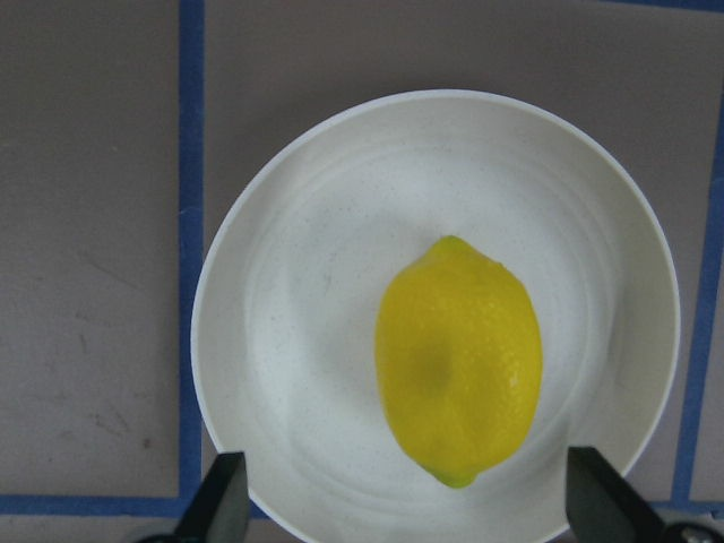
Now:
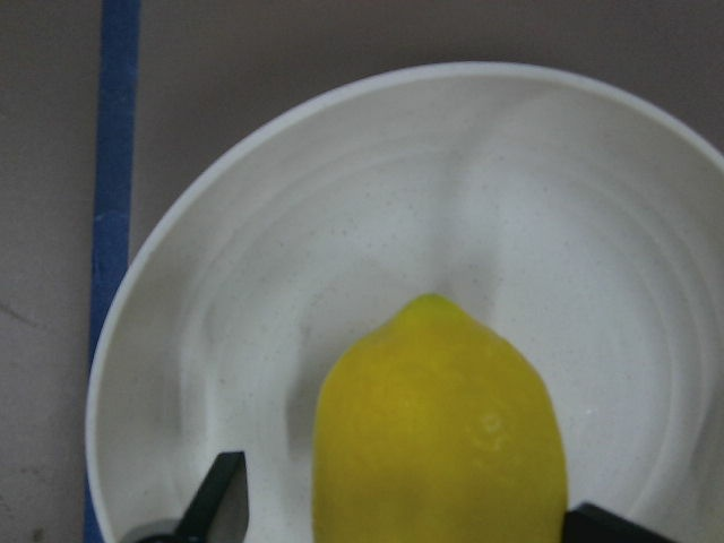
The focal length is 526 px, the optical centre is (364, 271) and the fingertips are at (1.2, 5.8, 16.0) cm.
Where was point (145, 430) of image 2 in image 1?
[224, 352]
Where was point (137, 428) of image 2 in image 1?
[219, 351]
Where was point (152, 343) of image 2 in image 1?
[227, 291]
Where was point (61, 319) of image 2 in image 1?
[159, 285]
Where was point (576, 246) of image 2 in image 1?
[507, 206]
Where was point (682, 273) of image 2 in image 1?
[583, 219]
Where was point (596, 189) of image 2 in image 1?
[516, 166]
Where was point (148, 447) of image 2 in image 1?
[226, 364]
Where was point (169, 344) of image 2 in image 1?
[237, 292]
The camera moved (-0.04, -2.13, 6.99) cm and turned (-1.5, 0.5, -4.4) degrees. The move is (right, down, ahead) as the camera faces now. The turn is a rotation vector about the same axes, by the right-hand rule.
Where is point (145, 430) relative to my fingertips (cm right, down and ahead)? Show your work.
In image 1: (224, 352)
Lens distortion: small
With the camera's turn undone = (224, 352) rotated by (1.5, -0.5, 4.4) degrees = (214, 327)
Shift in y = 327 − 430 = -103 px
Pixels from centre = 327 − 271 = 56 px
Depth = (focal length × move down − pixels from centre × move ahead) ÷ shift = (526 × (-2.13) − 56 × 6.99) ÷ (-103) = (-1120.38 − 391.44) ÷ (-103) = -1511.82 ÷ (-103) = 14.7 cm
Right of the camera = (x − centre x) × depth ÷ focal length = (145 − 364) × 14.7 ÷ 526 = -6.1 cm
Down from the camera = (y − centre y) × depth ÷ focal length = (430 − 271) × 14.7 ÷ 526 = 4.4 cm
Offset = (right, down, depth) − fingertips = (-6.1, 4.4, 14.7) − (1.2, 5.8, 16.0) = (-7.3, -1.4, -1.3) cm
Would closing now pinch that exact spot? no
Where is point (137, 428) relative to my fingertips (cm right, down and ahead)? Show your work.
In image 1: (219, 351)
Lens distortion: small
With the camera's turn undone = (219, 351) rotated by (1.5, -0.5, 4.4) degrees = (209, 326)
Shift in y = 326 − 428 = -102 px
Pixels from centre = 326 − 271 = 55 px
Depth = (focal length × move down − pixels from centre × move ahead) ÷ shift = (526 × (-2.13) − 55 × 6.99) ÷ (-102) = (-1120.38 − 384.45) ÷ (-102) = -1504.83 ÷ (-102) = 14.8 cm
Right of the camera = (x − centre x) × depth ÷ focal length = (137 − 364) × 14.8 ÷ 526 = -6.4 cm
Down from the camera = (y − centre y) × depth ÷ focal length = (428 − 271) × 14.8 ÷ 526 = 4.4 cm
Offset = (right, down, depth) − fingertips = (-6.4, 4.4, 14.8) − (1.2, 5.8, 16.0) = (-7.6, -1.4, -1.2) cm
Would closing now pinch that exact spot? no
